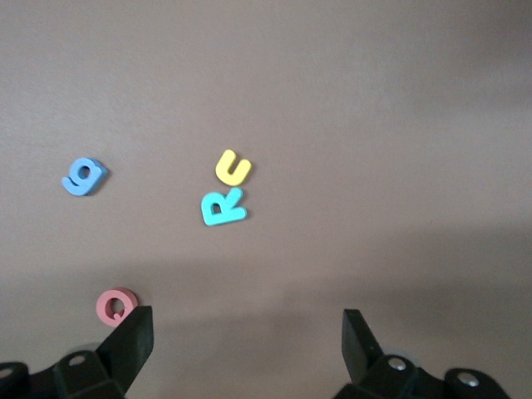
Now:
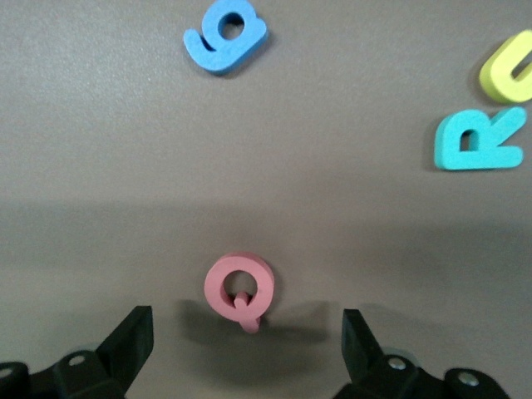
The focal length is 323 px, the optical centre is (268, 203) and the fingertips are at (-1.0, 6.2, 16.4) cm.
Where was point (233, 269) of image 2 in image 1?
[109, 298]
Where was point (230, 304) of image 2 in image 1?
[112, 318]
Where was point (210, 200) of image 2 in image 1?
[92, 261]
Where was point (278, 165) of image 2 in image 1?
[124, 235]
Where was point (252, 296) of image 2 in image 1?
[127, 312]
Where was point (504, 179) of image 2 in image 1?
[240, 225]
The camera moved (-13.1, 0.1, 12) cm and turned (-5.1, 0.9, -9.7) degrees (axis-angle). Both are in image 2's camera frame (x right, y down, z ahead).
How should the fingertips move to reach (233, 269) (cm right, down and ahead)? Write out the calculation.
In image 1: (109, 298)
Lens distortion: small
Without the rotation = (109, 298) rotated by (5.1, -0.9, 9.7) degrees = (94, 240)
Parallax in x = 94 - 233 = -139 px
Pixels from centre = 94 - 268 = -174 px
Depth = (focal length * move right - pixels from centre * move ahead) / parallax = (323 * (-13.1) - (-174) * 12) / (-139) = (-4231.3 - (-2088)) / (-139) = -2143.3 / (-139) = 15.4 cm
Right of the camera = (x - centre x) * depth / focal length = (233 - 268) * 15.4 / 323 = -1.7 cm
Down from the camera = (y - centre y) * depth / focal length = (269 - 203) * 15.4 / 323 = 3.1 cm
Offset = (right, down, depth) - fingertips = (-1.7, 3.1, 15.4) - (-1.0, 6.2, 16.4) = (-0.7, -3.1, -1.0) cm
Would closing now pinch that exact spot? no
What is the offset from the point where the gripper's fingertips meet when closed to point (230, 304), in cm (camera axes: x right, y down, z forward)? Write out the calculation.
In image 1: (112, 318)
Lens distortion: small
Without the rotation = (112, 318) rotated by (5.1, -0.9, 9.7) degrees = (95, 260)
Parallax in x = 95 - 230 = -135 px
Pixels from centre = 95 - 268 = -173 px
Depth = (focal length * move right - pixels from centre * move ahead) / parallax = (323 * (-13.1) - (-173) * 12) / (-135) = (-4231.3 - (-2076)) / (-135) = -2155.3 / (-135) = 16.0 cm
Right of the camera = (x - centre x) * depth / focal length = (230 - 268) * 16.0 / 323 = -1.9 cm
Down from the camera = (y - centre y) * depth / focal length = (304 - 203) * 16.0 / 323 = 5.0 cm
Offset = (right, down, depth) - fingertips = (-1.9, 5.0, 16.0) - (-1.0, 6.2, 16.4) = (-0.9, -1.2, -0.4) cm
Would closing now pinch that exact spot? maybe
